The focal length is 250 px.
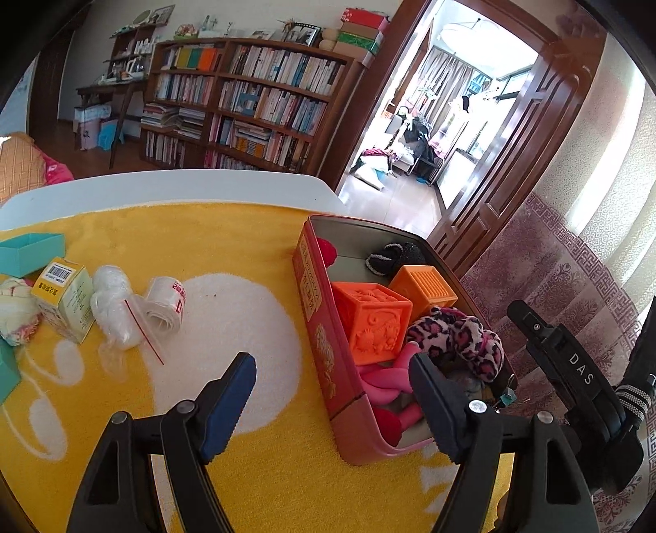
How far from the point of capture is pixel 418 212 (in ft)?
9.281

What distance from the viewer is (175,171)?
37.2 cm

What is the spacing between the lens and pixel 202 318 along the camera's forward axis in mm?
200

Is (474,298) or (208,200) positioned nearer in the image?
(208,200)

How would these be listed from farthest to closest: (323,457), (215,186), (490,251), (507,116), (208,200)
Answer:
(507,116)
(490,251)
(215,186)
(208,200)
(323,457)

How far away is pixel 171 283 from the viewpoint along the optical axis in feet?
0.563

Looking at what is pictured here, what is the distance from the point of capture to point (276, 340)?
0.702ft

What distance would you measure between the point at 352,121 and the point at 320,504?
62.97 inches

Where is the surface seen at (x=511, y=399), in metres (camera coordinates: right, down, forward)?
(0.160, 0.099, 0.167)

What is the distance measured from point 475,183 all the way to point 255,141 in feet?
4.402

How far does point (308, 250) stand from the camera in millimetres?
245

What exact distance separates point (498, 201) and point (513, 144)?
0.360 meters

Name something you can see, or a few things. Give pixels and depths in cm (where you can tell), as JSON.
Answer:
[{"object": "yellow towel", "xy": [230, 246], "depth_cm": 27.5}, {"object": "yellow-and-white carton", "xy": [66, 299]}, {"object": "large orange cube", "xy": [375, 324], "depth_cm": 18.7}, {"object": "teal box", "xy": [31, 252]}, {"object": "red tin", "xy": [324, 353], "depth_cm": 19.3}, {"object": "clear bag", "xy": [115, 308]}]

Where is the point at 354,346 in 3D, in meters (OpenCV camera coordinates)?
(0.017, 0.043, 0.186)

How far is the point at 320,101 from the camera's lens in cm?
109.0

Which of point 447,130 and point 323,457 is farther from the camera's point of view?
point 447,130

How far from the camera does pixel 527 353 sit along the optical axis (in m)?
0.433

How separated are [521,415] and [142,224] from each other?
30.28 inches
